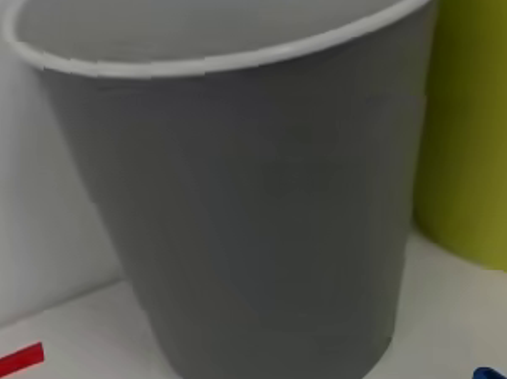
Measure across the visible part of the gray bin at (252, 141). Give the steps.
Actual span ≈ 16.8 cm
Edges: (108, 229), (425, 72)
Span in the image = √((425 - 108)² + (229 - 72)²) = 354 px
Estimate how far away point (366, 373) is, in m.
0.389
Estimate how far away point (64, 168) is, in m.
0.433
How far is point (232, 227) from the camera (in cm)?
28.9
